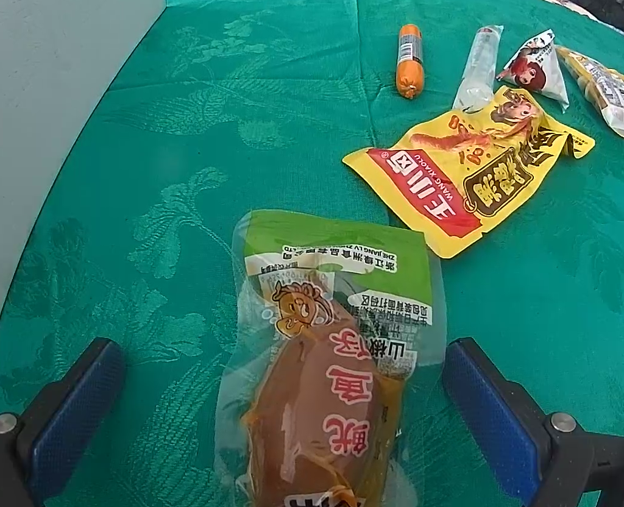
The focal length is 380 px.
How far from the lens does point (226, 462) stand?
3.69 inches

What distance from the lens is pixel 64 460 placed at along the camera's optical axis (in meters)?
0.063

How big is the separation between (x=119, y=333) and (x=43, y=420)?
0.052 metres

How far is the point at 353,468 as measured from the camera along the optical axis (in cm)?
7.6

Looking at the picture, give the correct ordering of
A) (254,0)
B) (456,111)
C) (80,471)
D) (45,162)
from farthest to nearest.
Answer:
1. (254,0)
2. (456,111)
3. (45,162)
4. (80,471)

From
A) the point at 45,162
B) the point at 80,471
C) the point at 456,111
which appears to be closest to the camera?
the point at 80,471

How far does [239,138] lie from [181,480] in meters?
0.141

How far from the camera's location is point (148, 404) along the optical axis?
0.330 feet

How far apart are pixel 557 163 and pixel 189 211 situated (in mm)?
194

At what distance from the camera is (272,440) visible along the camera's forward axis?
7.8 cm

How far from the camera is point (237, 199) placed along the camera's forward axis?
0.478 feet

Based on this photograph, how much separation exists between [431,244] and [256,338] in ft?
0.227

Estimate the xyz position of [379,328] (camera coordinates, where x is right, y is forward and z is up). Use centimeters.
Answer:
(2.0, 10.8, -2.2)

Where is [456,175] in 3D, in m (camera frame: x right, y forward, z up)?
(0.060, 0.145, 0.032)

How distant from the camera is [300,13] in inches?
10.02

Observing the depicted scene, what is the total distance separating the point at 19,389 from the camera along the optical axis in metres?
0.095

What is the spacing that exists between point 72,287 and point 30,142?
0.068 metres

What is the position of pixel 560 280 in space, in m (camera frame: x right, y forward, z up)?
(0.105, 0.133, -0.013)

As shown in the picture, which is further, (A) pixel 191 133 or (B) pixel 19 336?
(A) pixel 191 133

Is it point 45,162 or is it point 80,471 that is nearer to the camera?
point 80,471

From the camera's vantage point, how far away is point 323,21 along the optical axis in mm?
246

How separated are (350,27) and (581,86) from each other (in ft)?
0.649
